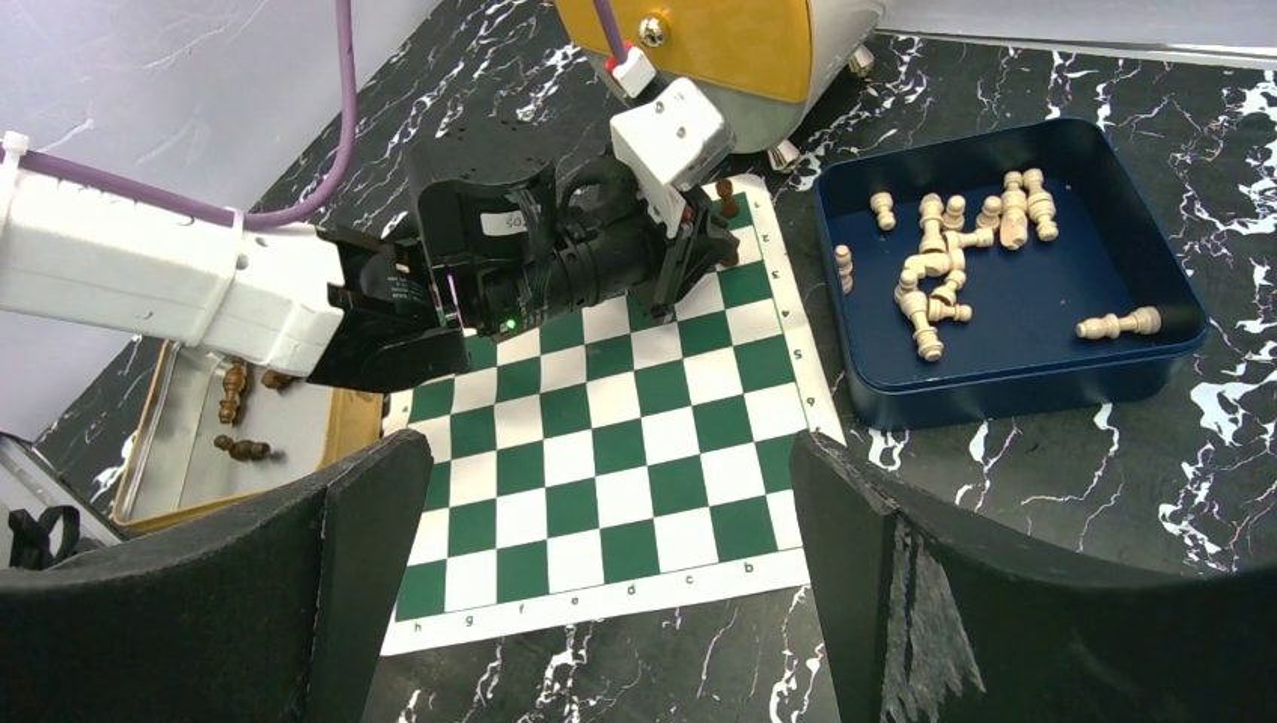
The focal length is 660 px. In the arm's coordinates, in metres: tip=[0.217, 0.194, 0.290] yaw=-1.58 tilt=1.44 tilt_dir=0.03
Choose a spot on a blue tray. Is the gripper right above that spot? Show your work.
Blue tray: pixel (1097, 271)
Going straight down, the gripper lands at: (757, 644)
Error right in the image: about 0.248 m
Error up in the image: about 0.213 m
Image right, in the arm's axes = (cos(yaw), sin(yaw)) = (cos(-1.58), sin(-1.58)) = (-0.009, -1.000)
Image up, in the arm's axes = (-sin(yaw), cos(yaw)) = (1.000, -0.009)
Move = error right * image right + error up * image up = 0.248 * (-0.009, -1.000) + 0.213 * (1.000, -0.009) = (0.211, -0.250) m
Goal = tip + move = (0.217, 0.194) + (0.211, -0.250) = (0.428, -0.056) m
Distance to move = sqrt(0.211^2 + (-0.250)^2) = 0.327 m
Lined up (within 0.02 m)? 0.327 >= 0.02, so no
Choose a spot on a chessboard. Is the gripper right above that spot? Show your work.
Chessboard: pixel (609, 433)
Going straight down, the gripper lands at: (757, 644)
Error right in the image: about -0.089 m
Error up in the image: about 0.144 m
Image right, in the arm's axes = (cos(yaw), sin(yaw)) = (cos(-1.58), sin(-1.58)) = (-0.009, -1.000)
Image up, in the arm's axes = (-sin(yaw), cos(yaw)) = (1.000, -0.009)
Move = error right * image right + error up * image up = -0.089 * (-0.009, -1.000) + 0.144 * (1.000, -0.009) = (0.145, 0.088) m
Goal = tip + move = (0.217, 0.194) + (0.145, 0.088) = (0.362, 0.282) m
Distance to move = sqrt(0.145^2 + 0.088^2) = 0.170 m
Lined up (within 0.02 m)? 0.170 >= 0.02, so no
